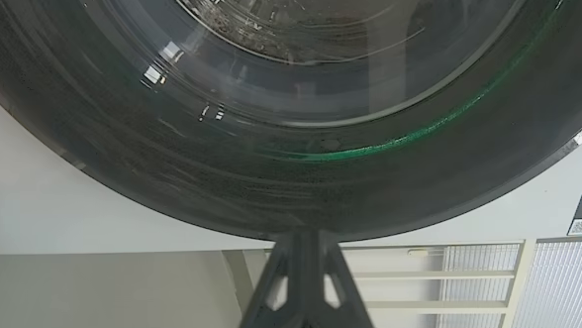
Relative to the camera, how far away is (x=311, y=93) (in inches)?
17.00

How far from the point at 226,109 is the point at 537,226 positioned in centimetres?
34.3

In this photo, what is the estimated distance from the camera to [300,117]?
435 mm

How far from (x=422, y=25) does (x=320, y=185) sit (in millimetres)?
158

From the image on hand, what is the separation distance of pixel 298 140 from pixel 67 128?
19.1cm

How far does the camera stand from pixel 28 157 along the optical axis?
17.66 inches

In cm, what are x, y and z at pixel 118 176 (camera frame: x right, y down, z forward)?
(-14.4, 1.1, 40.4)

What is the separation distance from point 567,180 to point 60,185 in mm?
494

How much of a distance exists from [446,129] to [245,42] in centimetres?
18.9

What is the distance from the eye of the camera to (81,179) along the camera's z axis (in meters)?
0.452

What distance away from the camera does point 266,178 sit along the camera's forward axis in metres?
0.429

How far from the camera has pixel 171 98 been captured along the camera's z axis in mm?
426

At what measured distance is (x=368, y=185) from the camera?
1.360 ft

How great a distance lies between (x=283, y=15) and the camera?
417mm

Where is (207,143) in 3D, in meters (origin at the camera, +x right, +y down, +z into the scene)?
(-0.074, -0.018, 0.431)

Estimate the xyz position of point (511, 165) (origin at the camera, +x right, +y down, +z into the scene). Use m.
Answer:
(0.174, 0.002, 0.373)

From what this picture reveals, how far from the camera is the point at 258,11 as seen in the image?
419mm

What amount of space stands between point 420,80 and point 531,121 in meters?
0.096
